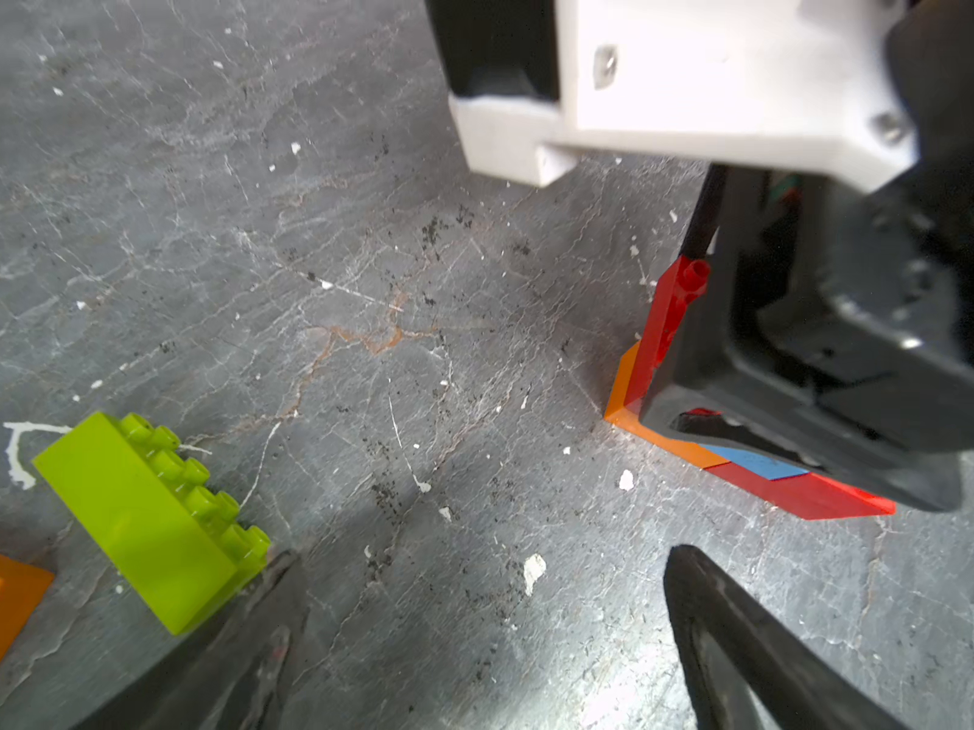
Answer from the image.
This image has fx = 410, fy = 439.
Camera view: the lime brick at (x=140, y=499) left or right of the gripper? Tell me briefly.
The lime brick at (x=140, y=499) lies to the gripper's left.
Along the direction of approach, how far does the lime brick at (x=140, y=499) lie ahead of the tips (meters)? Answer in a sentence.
The remaining forward travel before the fingers are even with the lime brick at (x=140, y=499) is 0.024 meters.
